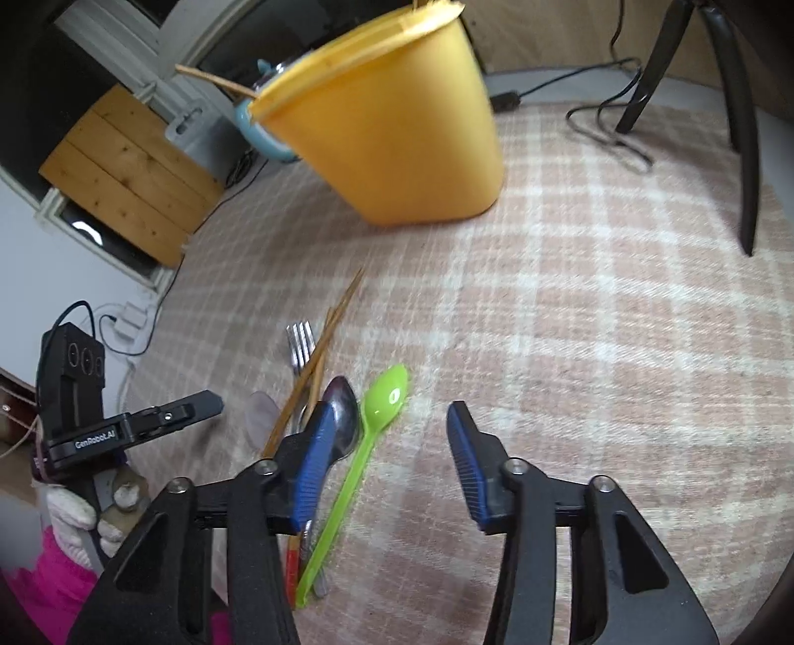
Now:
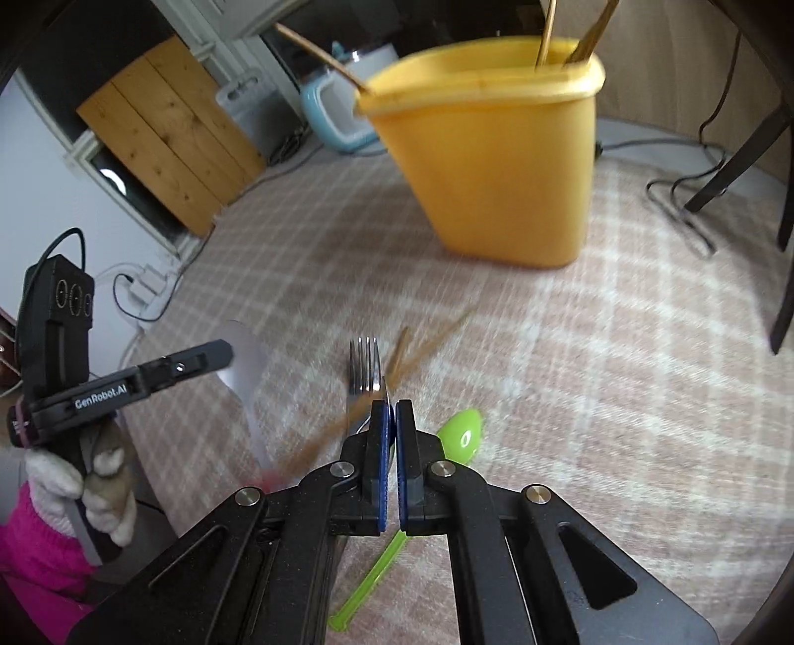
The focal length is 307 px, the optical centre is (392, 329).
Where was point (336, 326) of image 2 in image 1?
[283, 318]
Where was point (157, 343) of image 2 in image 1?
[146, 372]
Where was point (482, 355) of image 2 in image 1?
[407, 315]
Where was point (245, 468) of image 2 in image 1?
[222, 465]
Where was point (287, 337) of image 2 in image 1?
[245, 337]
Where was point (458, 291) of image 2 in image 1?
[383, 260]
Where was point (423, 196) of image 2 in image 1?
[330, 179]
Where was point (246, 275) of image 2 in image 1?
[211, 292]
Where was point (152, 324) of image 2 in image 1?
[140, 357]
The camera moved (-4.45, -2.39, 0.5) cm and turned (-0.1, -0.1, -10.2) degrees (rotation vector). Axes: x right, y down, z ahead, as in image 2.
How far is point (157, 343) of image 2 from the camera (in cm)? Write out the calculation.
Match in image 1: (146, 372)
Lens distortion: too large to triangulate
Estimated depth ≈ 40.1 cm
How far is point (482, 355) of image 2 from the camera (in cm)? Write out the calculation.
Match in image 1: (407, 315)
Lens distortion: small
Without the rotation = (407, 315) rotated by (0.1, 0.1, 10.2) degrees = (410, 317)
Shift in x = 410 - 482 = -72 px
Pixels from centre = 410 - 392 = 18 px
Depth = (focal length * move right - pixels from centre * move ahead) / shift = (307 * (-4.45) - 18 * 0.5) / (-72) = (-1366.15 - 9) / (-72) = -1375.15 / (-72) = 19.1 cm
